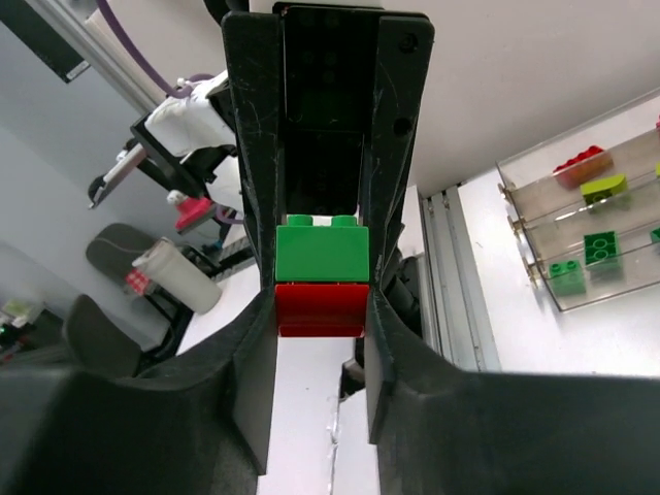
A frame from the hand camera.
Q1. closer to camera: the spot at 447,240 or the containers at 578,217?
A1. containers at 578,217

Q2. Please tell me the depth of the spot at 246,453 as seen from the camera. (Unit: inches)
A2. 3.7

Q3. How far does the camera sit from the spot at 414,356 (inches)?
A3. 3.4

Q4. need distance the containers at 578,217 to the spot at 174,310
(Unit: inches)
A4. 114.8

Q5. Check whether the spot at 377,32 lies at a greater depth than the spot at 134,299.
A5. Nope.

Q6. camera to the spot at 174,310 distance pls
(Unit: inches)
A6. 115.9

Q7. So how far is the spot at 377,32 from the spot at 414,356 (inches)?
A7. 5.3

